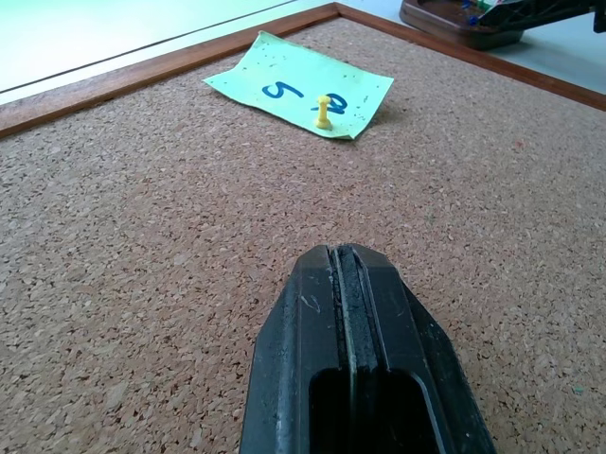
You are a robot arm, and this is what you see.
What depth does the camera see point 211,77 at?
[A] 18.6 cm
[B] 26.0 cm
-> [A]
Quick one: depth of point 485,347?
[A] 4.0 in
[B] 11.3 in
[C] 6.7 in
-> [A]
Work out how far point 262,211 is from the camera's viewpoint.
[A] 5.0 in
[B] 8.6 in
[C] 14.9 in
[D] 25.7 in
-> [A]
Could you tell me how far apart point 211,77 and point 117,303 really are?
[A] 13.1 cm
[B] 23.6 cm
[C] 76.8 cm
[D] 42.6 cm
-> [A]
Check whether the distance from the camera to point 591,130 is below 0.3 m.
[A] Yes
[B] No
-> [A]
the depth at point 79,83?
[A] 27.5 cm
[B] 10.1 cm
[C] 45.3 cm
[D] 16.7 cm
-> [D]
